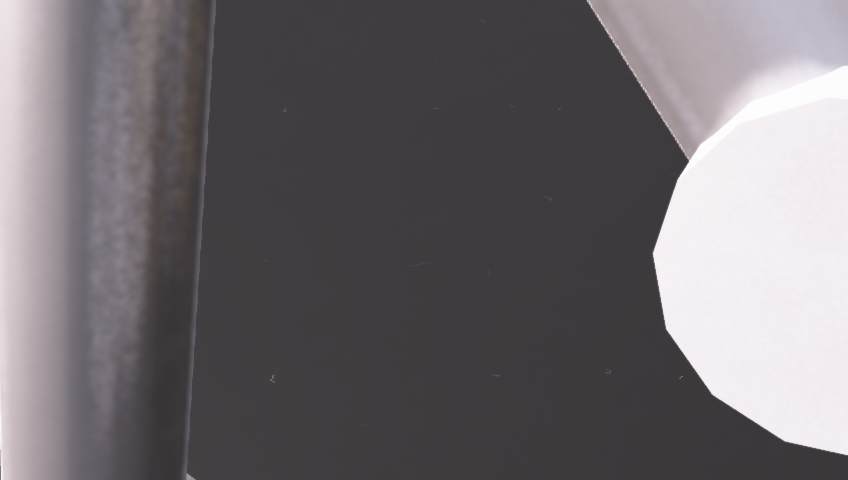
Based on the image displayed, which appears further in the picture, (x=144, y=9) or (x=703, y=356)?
(x=144, y=9)

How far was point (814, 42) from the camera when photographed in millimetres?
191

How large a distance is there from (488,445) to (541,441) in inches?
0.97

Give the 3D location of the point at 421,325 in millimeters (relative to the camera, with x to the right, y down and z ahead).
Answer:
(-1, 45, 709)

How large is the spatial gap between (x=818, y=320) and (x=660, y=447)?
426 mm

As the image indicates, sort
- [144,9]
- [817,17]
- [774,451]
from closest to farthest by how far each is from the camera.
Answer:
[817,17] → [144,9] → [774,451]

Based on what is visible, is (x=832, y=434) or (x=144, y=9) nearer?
(x=832, y=434)

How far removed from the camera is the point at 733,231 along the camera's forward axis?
19.5 centimetres

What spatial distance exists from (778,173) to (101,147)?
13.4 centimetres

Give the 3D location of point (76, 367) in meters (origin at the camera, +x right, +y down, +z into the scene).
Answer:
(-0.075, 0.027, 0.287)

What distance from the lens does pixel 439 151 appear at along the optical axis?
3.001 feet

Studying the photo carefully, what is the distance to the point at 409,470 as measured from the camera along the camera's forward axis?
59.7 cm

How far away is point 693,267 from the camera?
200 mm

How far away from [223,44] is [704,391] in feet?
1.990

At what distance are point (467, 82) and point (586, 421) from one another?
456 millimetres

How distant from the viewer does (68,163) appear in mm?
261

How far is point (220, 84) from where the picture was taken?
1.034 m

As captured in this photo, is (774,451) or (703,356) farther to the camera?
(774,451)

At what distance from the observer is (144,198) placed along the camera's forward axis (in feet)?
0.887

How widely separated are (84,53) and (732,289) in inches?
5.03

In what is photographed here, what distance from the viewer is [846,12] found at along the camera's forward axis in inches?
7.53

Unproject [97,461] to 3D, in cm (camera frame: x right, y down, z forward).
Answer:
(-7.4, 5.0, 30.1)

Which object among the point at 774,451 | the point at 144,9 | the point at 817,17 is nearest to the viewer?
the point at 817,17
